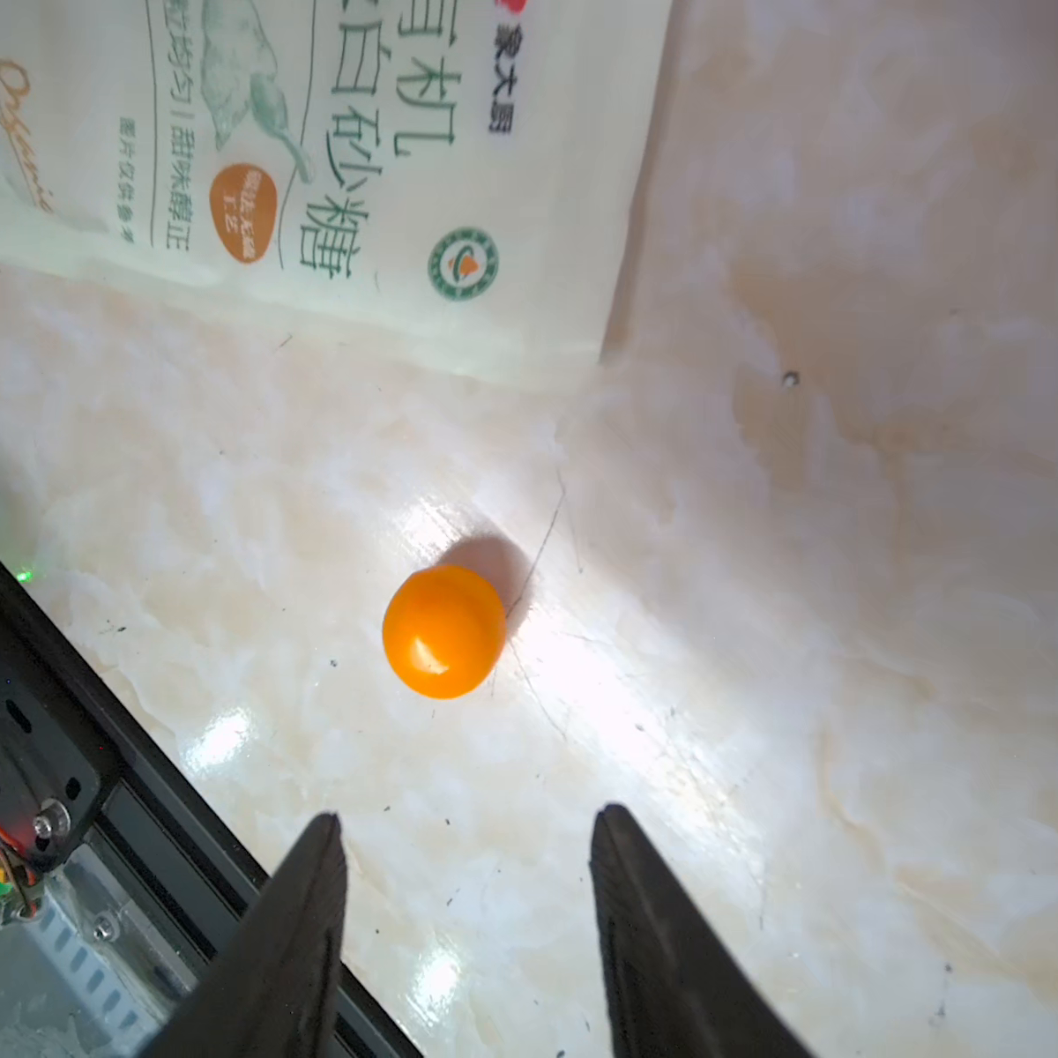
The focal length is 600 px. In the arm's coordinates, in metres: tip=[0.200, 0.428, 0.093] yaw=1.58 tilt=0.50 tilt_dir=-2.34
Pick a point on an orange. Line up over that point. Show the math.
Orange: pixel (447, 629)
Where the gripper would land: (561, 662)
Error right in the picture: about -0.024 m
Error up in the picture: about 0.015 m
Picture right, in the arm's axes = (cos(yaw), sin(yaw)) = (cos(1.58), sin(1.58)) = (-0.009, 1.000)
Picture up, in the arm's axes = (-sin(yaw), cos(yaw)) = (-1.000, -0.009)
Move = error right * picture right + error up * picture up = -0.024 * (-0.009, 1.000) + 0.015 * (-1.000, -0.009) = (-0.015, -0.024) m
Goal = tip + move = (0.200, 0.428) + (-0.015, -0.024) = (0.185, 0.404) m
Length of the move = sqrt((-0.015)^2 + (-0.024)^2) = 0.028 m
Lined up before moving (within 0.02 m)? 0.028 >= 0.02, so no
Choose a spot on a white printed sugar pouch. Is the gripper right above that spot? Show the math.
White printed sugar pouch: pixel (359, 170)
Where the gripper would land: (561, 662)
Error right in the picture: about -0.054 m
Error up in the picture: about 0.125 m
Picture right, in the arm's axes = (cos(yaw), sin(yaw)) = (cos(1.58), sin(1.58)) = (-0.009, 1.000)
Picture up, in the arm's axes = (-sin(yaw), cos(yaw)) = (-1.000, -0.009)
Move = error right * picture right + error up * picture up = -0.054 * (-0.009, 1.000) + 0.125 * (-1.000, -0.009) = (-0.125, -0.055) m
Goal = tip + move = (0.200, 0.428) + (-0.125, -0.055) = (0.075, 0.373) m
Length of the move = sqrt((-0.125)^2 + (-0.055)^2) = 0.137 m
Lined up (within 0.02 m)? 0.137 >= 0.02, so no
